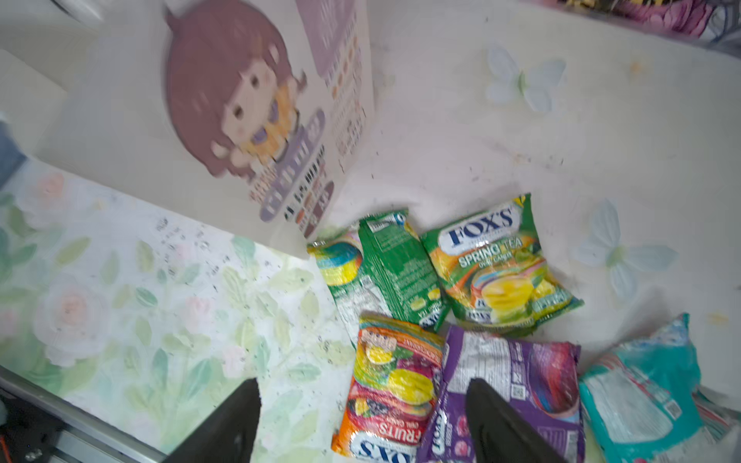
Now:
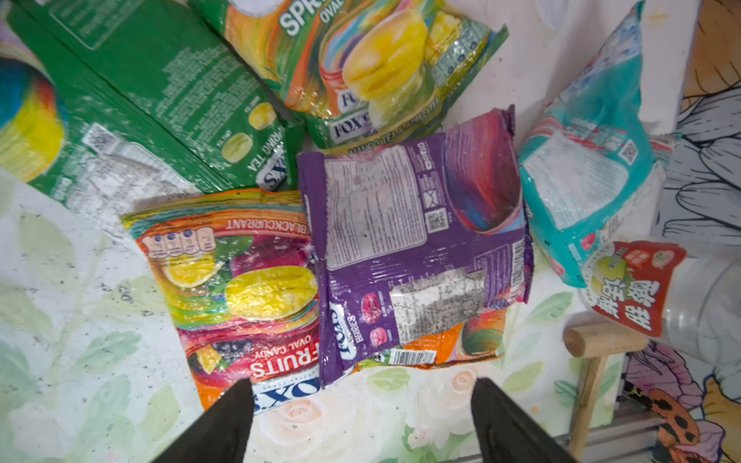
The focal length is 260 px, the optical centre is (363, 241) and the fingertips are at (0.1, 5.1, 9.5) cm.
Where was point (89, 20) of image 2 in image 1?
[386, 241]
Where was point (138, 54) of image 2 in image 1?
[396, 256]
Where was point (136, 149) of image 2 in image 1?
[376, 290]
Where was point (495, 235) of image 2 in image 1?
[555, 419]
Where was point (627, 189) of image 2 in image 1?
[672, 436]
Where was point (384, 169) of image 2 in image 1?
[492, 348]
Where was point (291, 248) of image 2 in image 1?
[428, 367]
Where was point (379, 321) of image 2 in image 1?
[466, 437]
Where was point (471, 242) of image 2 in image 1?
[538, 415]
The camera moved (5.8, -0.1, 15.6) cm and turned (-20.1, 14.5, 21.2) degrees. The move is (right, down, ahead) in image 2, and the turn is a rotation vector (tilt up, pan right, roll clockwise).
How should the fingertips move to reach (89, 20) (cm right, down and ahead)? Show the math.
Same point in image 1: (386, 241)
Lens distortion: small
Corrected for the turn = (386, 241) rotated by (20.1, -14.5, -21.2) degrees = (300, 151)
Shift in x = 300 - 89 = 211 px
Pixels from centre = 300 - 363 = -63 px
Depth = (focal length · move right - pixels from centre · move ahead) / shift = (260 · 5.8 - (-63) · 15.6) / 211 = (1508 - (-982.8)) / 211 = 2490.8 / 211 = 11.8 cm
Right of the camera ≈ -12.4 cm
Down from the camera ≈ -9.4 cm
From the fingertips = (right, down, depth) - fingertips = (-12.4, -9.4, 11.8) - (0.1, 5.1, 9.5) = (-12.5, -14.5, 2.3) cm
Between the fingers? no
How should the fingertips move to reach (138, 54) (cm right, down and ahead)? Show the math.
Same point in image 1: (396, 256)
Lens distortion: small
Corrected for the turn = (396, 256) rotated by (20.1, -14.5, -21.2) degrees = (316, 163)
Shift in x = 316 - 138 = 178 px
Pixels from centre = 316 - 363 = -47 px
Depth = (focal length · move right - pixels from centre · move ahead) / shift = (260 · 5.8 - (-47) · 15.6) / 178 = (1508 - (-733.2)) / 178 = 2241.2 / 178 = 12.6 cm
Right of the camera ≈ -10.9 cm
Down from the camera ≈ -8.5 cm
From the fingertips = (right, down, depth) - fingertips = (-10.9, -8.5, 12.6) - (0.1, 5.1, 9.5) = (-11.0, -13.6, 3.1) cm
Between the fingers? no
